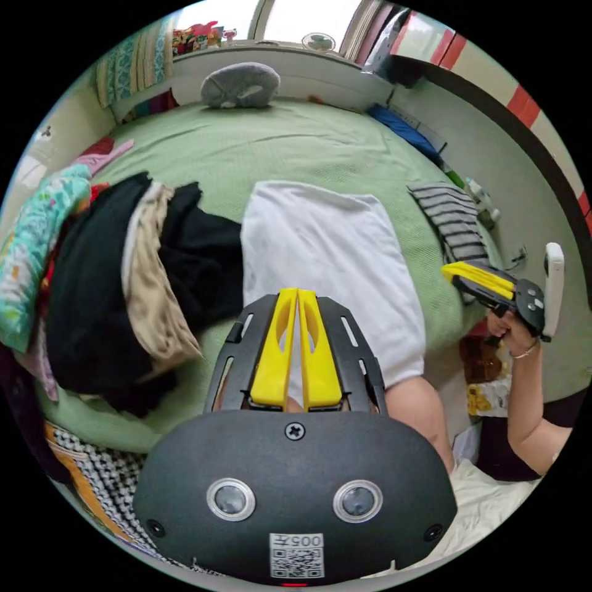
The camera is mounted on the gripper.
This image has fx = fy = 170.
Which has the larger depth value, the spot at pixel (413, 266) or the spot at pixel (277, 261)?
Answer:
the spot at pixel (413, 266)
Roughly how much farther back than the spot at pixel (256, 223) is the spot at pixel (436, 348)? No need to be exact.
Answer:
2 inches
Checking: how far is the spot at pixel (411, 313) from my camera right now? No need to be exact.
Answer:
11 inches
